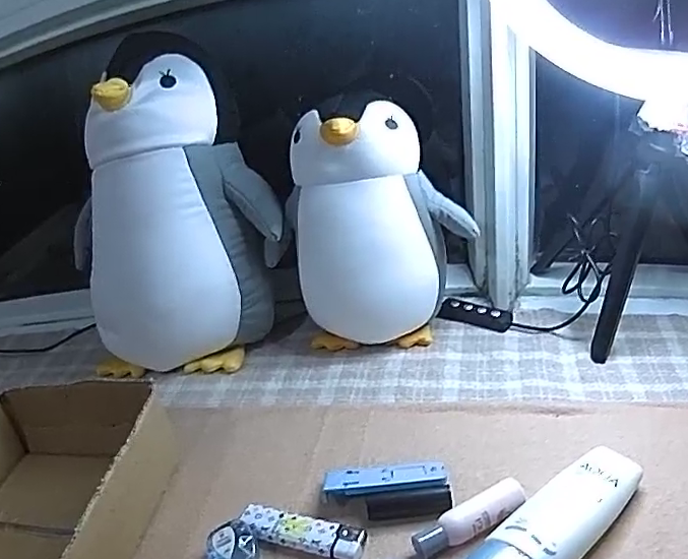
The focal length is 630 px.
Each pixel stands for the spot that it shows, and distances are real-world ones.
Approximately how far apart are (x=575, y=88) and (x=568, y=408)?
273 millimetres

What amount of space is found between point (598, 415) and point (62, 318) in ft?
1.974

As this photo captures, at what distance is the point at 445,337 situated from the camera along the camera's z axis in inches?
21.42

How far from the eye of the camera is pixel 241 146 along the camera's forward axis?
61.5cm

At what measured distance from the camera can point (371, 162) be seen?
48.3cm

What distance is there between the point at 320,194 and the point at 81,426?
0.258 m

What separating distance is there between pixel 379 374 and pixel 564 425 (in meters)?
0.158

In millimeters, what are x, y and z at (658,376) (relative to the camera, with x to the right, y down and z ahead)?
(249, 71, 452)

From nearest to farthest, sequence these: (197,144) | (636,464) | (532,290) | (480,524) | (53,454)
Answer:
(480,524) → (636,464) → (53,454) → (197,144) → (532,290)

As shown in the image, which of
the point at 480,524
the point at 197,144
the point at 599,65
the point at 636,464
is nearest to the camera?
the point at 480,524

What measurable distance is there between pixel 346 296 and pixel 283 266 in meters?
0.158

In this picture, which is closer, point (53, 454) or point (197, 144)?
point (53, 454)

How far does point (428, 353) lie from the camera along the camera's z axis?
1.721 ft

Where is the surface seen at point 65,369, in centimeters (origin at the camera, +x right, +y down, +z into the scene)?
(-29.2, 7.7, 60.5)

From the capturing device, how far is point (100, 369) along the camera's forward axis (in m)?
0.578

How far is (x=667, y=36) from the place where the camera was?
0.383 m

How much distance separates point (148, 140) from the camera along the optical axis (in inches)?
19.50

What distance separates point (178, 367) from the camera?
1.852ft

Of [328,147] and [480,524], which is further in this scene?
[328,147]

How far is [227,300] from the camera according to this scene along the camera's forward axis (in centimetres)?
53.3

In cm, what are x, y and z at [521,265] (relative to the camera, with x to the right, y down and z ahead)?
(16.5, -1.5, 57.3)

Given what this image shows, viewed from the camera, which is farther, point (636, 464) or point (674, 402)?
point (674, 402)

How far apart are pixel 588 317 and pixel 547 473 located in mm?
215
